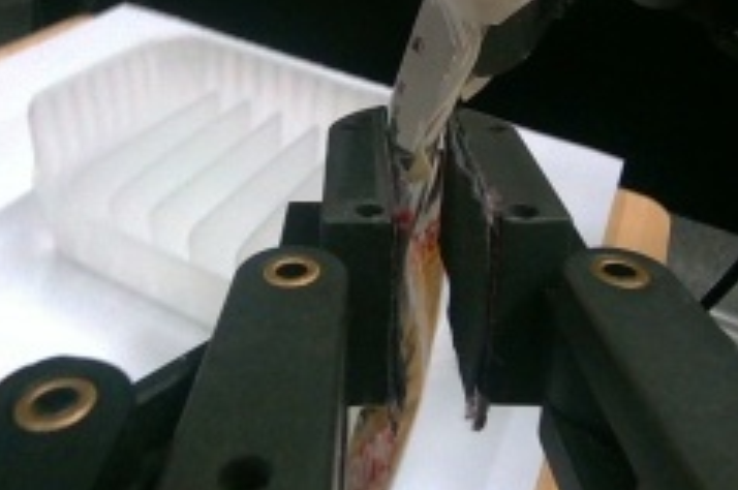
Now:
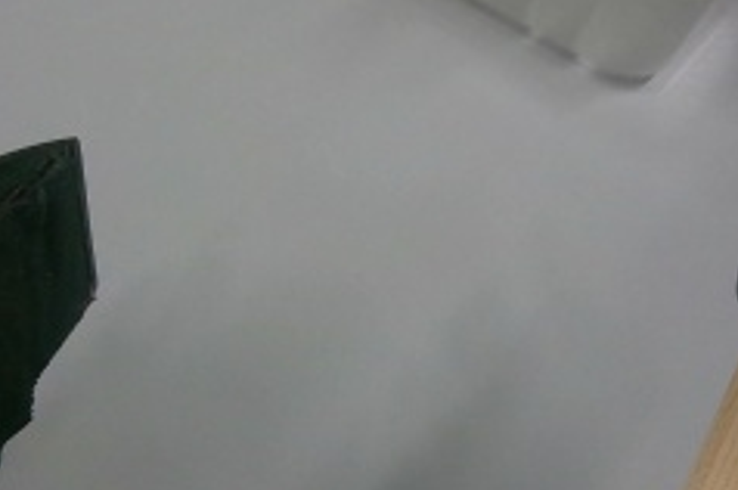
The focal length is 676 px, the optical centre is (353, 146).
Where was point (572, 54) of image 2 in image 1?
hidden
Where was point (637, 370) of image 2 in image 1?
out of view
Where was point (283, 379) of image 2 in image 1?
out of view
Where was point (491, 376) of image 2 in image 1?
out of view
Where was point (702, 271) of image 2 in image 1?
out of view
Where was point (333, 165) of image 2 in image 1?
out of view
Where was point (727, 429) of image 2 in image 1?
out of view
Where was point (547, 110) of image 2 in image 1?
hidden
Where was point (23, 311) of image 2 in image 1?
on the gripper
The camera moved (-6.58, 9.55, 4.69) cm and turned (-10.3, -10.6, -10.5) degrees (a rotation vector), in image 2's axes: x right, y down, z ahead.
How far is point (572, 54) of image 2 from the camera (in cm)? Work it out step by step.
Same point in image 1: hidden, so can't triangulate
Depth by eye ≈ 30.0 cm
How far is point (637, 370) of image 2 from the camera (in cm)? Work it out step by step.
Same point in image 1: out of view, so can't triangulate
Depth by eye ≈ 19.7 cm
